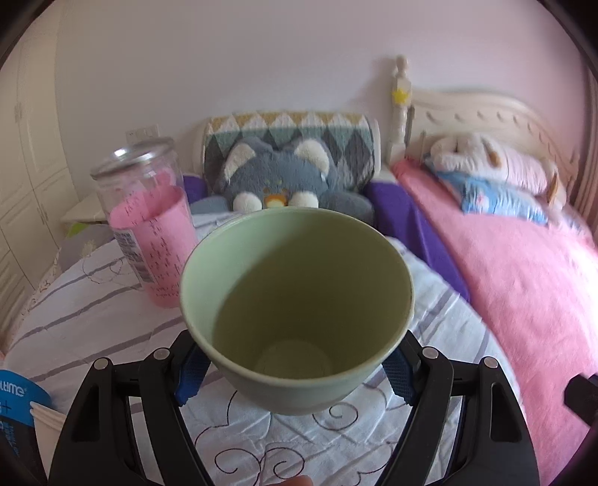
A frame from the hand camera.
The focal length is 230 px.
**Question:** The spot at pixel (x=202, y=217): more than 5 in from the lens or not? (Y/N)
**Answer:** Y

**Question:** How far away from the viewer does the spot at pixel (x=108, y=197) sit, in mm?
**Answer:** Its depth is about 115 mm.

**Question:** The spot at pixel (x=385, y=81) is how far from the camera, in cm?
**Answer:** About 76.7 cm from the camera.

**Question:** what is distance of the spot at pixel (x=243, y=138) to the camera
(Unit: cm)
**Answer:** 78.8 cm or so.

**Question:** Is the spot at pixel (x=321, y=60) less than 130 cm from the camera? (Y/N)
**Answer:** Y

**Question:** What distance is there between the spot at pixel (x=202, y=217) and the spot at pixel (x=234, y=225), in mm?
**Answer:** About 246 mm apart.

